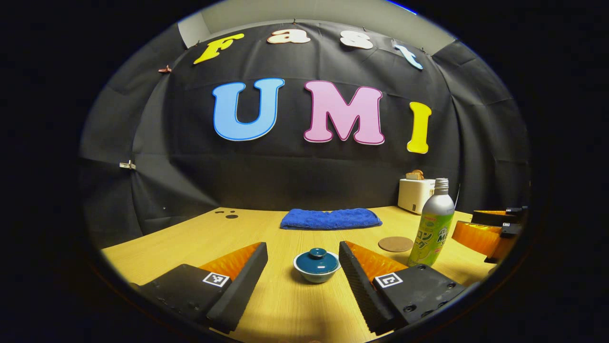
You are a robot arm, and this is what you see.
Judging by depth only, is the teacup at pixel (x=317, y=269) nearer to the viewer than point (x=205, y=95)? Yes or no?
Yes.

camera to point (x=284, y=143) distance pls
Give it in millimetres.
The depth is 600 mm.

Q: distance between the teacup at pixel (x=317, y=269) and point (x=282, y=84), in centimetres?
Just about 71.7 cm.

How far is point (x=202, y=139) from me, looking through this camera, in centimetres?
Looks like 55.3 cm.

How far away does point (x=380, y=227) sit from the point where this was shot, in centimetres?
It's 44.8 cm away.

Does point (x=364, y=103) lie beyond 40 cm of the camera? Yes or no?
Yes.

